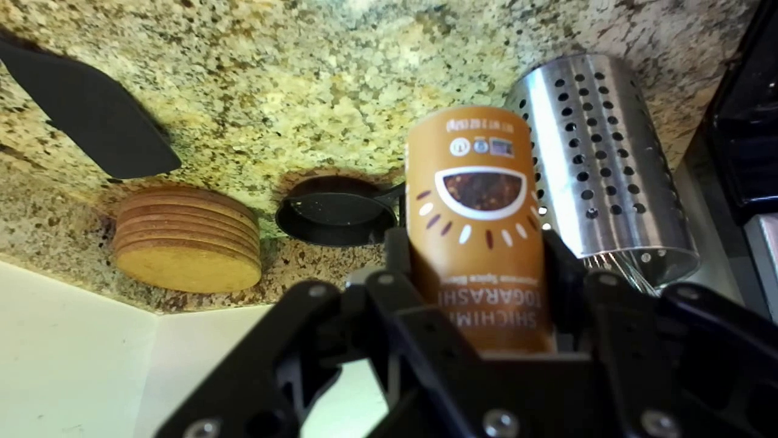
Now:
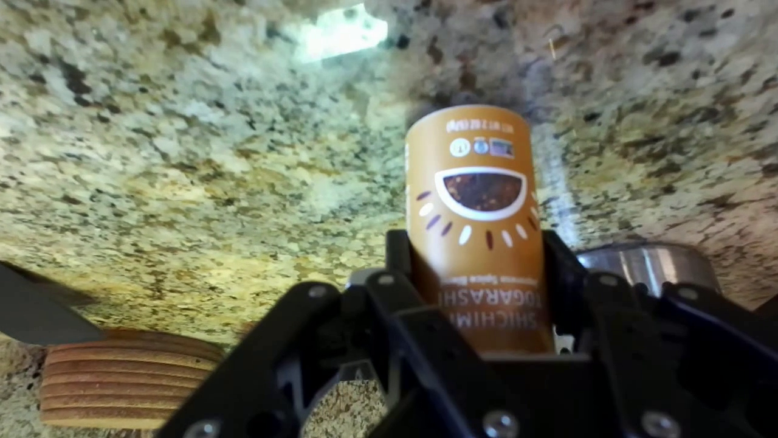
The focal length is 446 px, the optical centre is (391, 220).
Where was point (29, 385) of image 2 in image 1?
[100, 244]
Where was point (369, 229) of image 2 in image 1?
[388, 40]
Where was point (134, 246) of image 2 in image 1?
[216, 60]
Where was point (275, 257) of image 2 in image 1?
[317, 76]
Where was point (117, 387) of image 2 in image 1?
[181, 224]
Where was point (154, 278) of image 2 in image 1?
[222, 106]
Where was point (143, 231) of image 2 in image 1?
[227, 41]
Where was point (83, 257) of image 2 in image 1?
[176, 74]
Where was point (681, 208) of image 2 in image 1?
[608, 15]
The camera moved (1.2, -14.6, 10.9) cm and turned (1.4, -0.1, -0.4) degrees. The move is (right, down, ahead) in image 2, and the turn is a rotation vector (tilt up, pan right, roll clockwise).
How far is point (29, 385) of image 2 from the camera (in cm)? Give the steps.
In image 1: (100, 244)
Lens distortion: small
With the camera's turn undone = (100, 244) rotated by (-1.4, 0.1, 0.4) degrees = (100, 253)
Disparity in y = 253 - 385 = -132 px
Pixels from centre = 253 - 220 = 33 px
Depth = (focal length * move down - pixels from centre * move ahead) / disparity = (446 * (-14.6) - 33 * 10.9) / (-132) = (-6511.6 - 359.7) / (-132) = -6871.3 / (-132) = 52.1 cm
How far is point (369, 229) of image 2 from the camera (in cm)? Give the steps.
In image 1: (388, 40)
Lens distortion: small
With the camera's turn undone = (388, 40) rotated by (-1.4, 0.1, 0.4) degrees = (390, 53)
Disparity in y = 53 - 229 = -176 px
Pixels from centre = 53 - 220 = -167 px
Depth = (focal length * move down - pixels from centre * move ahead) / disparity = (446 * (-14.6) - (-167) * 10.9) / (-176) = (-6511.6 - (-1820.3)) / (-176) = -4691.3 / (-176) = 26.7 cm
